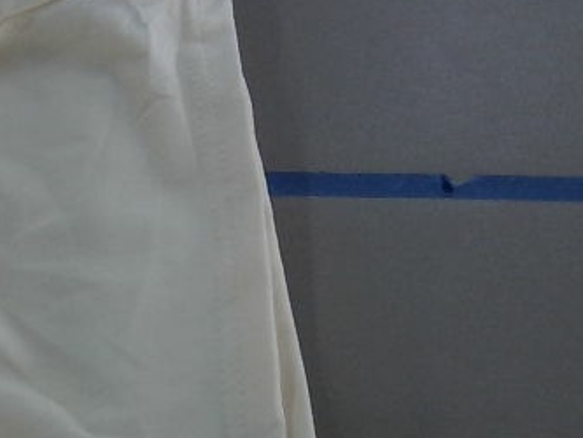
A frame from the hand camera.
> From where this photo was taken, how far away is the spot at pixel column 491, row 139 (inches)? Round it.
12 inches
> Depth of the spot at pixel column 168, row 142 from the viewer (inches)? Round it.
12 inches
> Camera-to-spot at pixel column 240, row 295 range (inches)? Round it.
11 inches
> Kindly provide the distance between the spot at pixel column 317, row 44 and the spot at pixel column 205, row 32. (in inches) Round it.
2 inches
